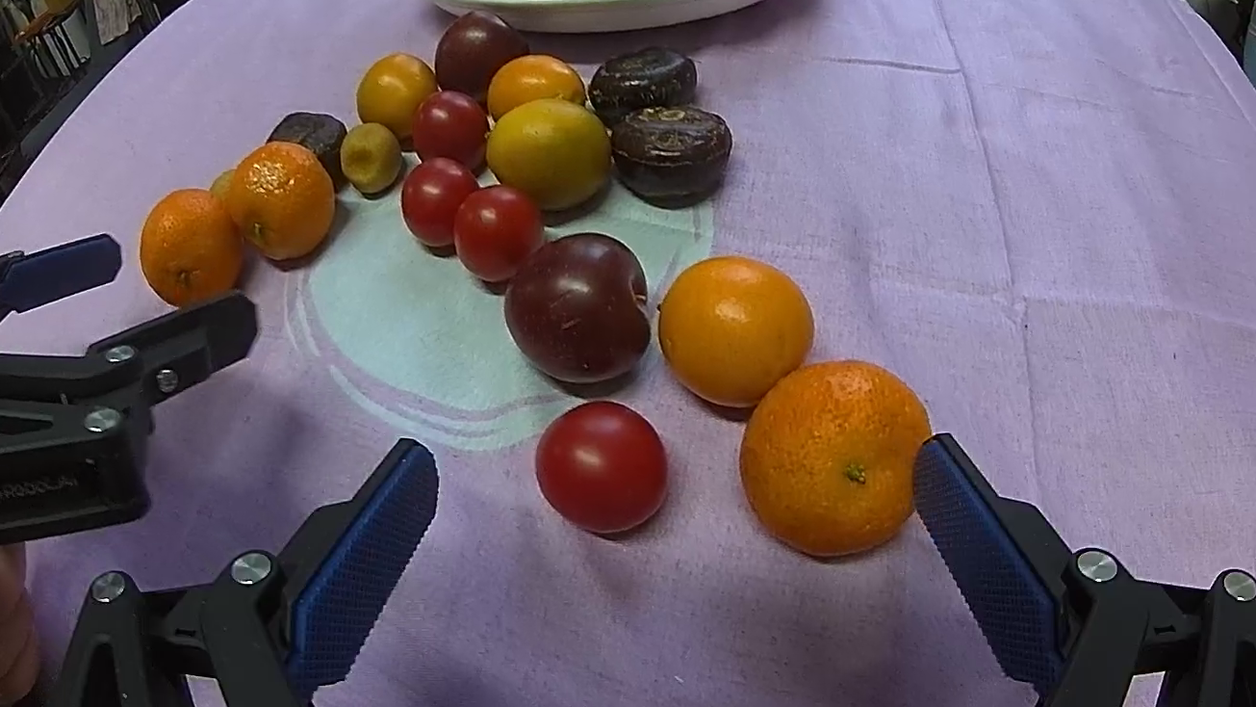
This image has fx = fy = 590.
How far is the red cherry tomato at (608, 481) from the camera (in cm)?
13.1
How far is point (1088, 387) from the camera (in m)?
0.15
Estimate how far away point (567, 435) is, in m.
0.12
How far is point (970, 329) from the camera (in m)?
0.17
